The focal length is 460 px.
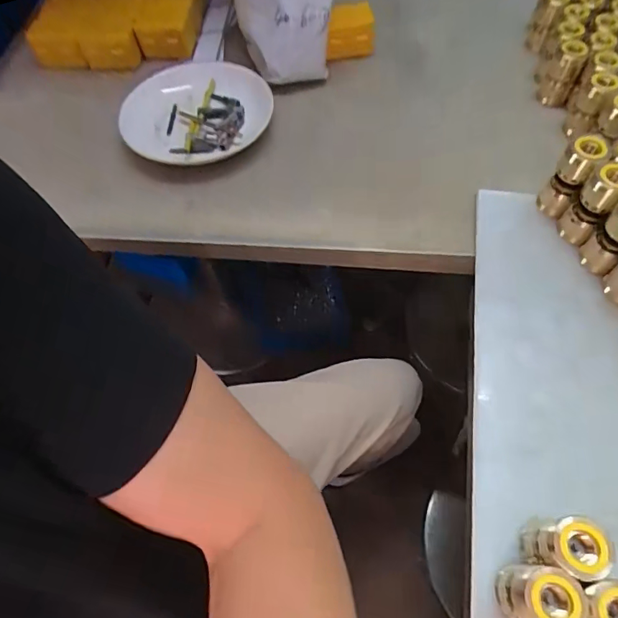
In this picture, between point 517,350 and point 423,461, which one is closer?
point 517,350

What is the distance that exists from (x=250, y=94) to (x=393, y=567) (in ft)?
3.507

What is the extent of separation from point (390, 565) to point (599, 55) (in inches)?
42.84

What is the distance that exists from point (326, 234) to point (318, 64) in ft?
0.828

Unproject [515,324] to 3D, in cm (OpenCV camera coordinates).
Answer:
(21.0, 1.6, 46.7)

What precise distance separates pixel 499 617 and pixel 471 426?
152 millimetres

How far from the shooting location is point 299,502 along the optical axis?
0.883 feet

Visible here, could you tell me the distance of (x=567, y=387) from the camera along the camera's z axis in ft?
1.434

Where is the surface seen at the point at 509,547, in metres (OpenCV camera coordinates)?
(0.173, 0.206, 0.394)

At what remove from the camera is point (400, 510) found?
112.8 centimetres

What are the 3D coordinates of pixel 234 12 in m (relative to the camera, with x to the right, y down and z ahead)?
(-0.110, -0.439, 0.676)

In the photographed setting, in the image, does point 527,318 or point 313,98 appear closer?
point 527,318

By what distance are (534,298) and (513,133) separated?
14.82 inches

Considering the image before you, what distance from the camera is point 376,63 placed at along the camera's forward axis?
65.0 cm

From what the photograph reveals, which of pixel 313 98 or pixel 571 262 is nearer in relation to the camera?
pixel 571 262

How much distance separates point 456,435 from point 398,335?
0.300 m

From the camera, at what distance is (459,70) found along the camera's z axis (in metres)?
0.745

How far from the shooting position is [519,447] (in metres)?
0.417

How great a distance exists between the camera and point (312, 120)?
0.695m

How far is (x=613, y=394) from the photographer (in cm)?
43.5

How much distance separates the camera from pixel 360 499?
1154 millimetres

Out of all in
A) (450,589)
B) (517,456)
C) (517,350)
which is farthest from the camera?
(450,589)

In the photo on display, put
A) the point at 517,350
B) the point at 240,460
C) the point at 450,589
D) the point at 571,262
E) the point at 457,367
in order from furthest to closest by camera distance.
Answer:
the point at 457,367 > the point at 450,589 > the point at 571,262 > the point at 517,350 > the point at 240,460
